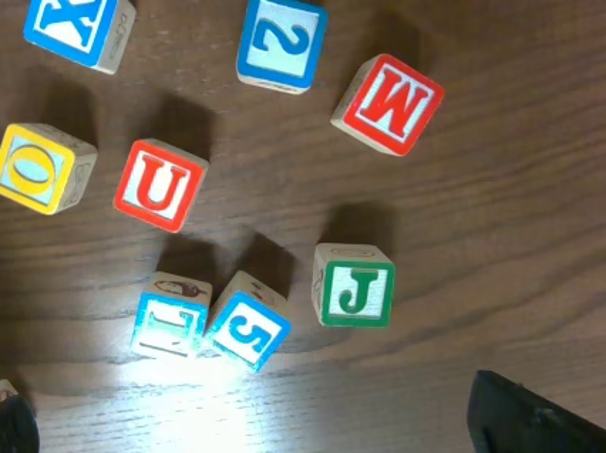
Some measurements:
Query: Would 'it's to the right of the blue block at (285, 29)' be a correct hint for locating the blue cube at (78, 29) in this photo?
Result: No.
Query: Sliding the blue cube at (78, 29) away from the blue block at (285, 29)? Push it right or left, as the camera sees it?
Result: Left.
